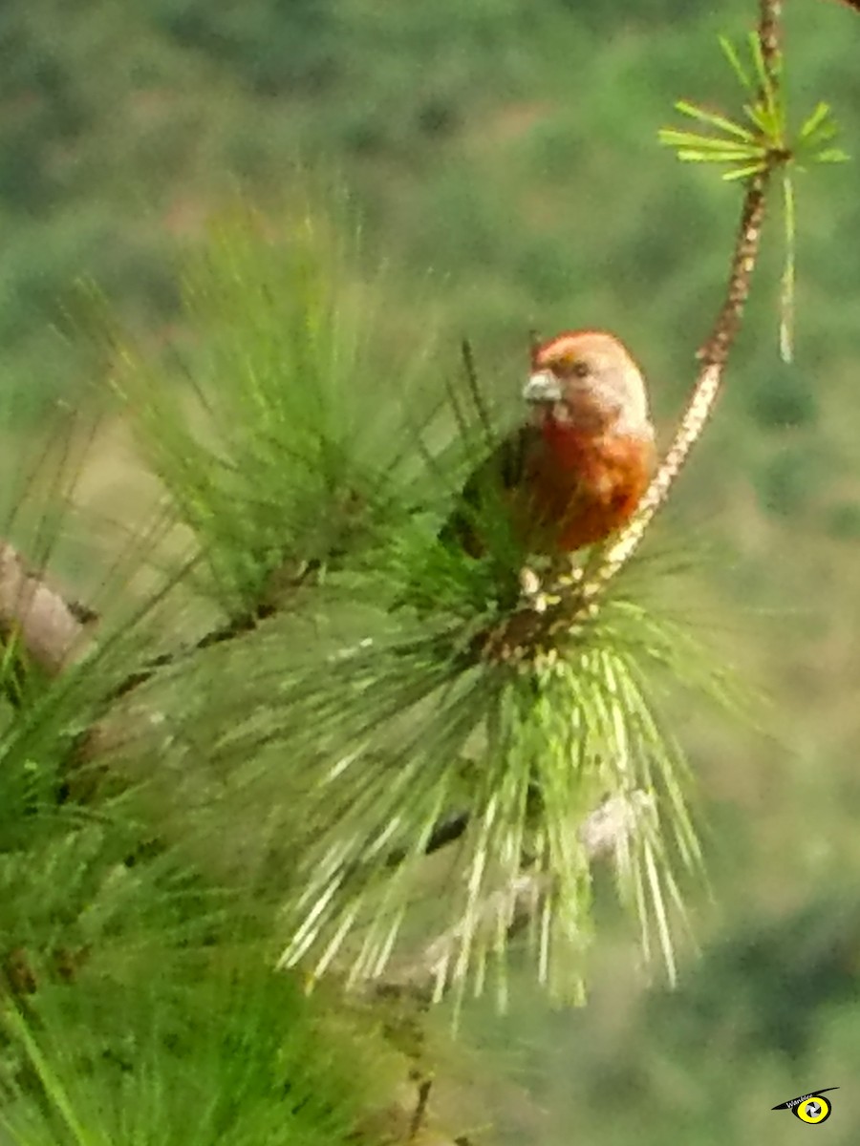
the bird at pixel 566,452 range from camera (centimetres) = 93.0
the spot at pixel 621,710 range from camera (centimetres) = 84.4
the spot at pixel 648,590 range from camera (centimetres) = 86.3
